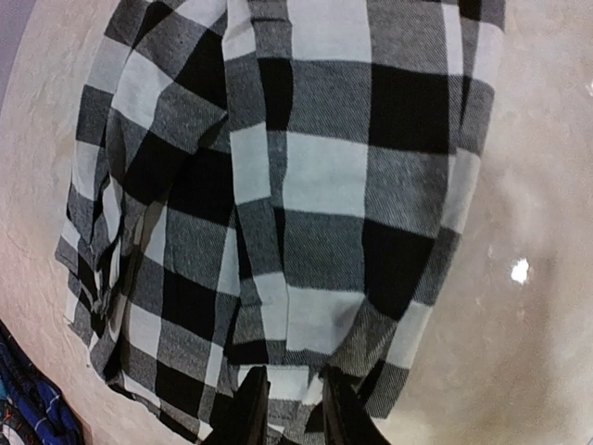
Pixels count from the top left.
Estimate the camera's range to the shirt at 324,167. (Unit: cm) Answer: 15.3 centimetres.
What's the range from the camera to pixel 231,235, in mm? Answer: I'd say 170 millimetres.
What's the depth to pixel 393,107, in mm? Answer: Approximately 139 millimetres.
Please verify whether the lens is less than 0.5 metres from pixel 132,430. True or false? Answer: true
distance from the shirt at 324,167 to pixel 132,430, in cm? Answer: 30.7 centimetres or so.
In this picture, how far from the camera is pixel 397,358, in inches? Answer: Pixel 397,358 sits about 5.9 inches away.
